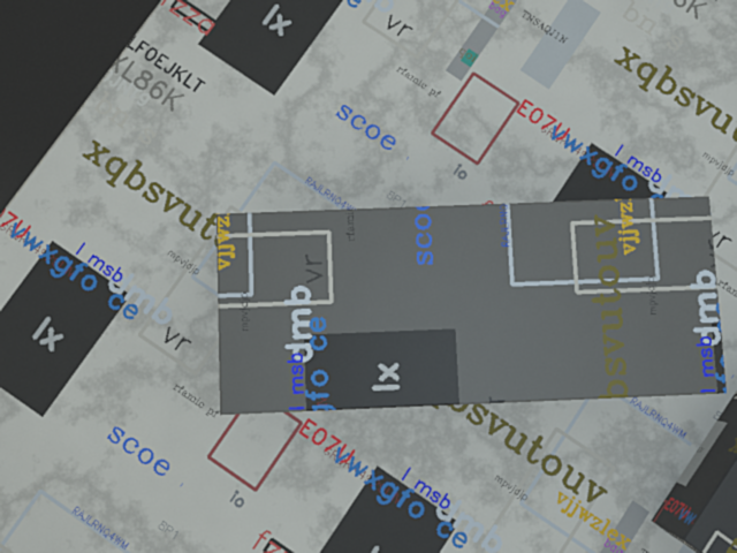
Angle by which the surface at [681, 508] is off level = 90°
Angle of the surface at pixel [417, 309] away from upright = 90°
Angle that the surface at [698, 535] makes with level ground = 0°
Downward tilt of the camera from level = 84°
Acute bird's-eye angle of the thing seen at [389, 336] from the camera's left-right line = 2°
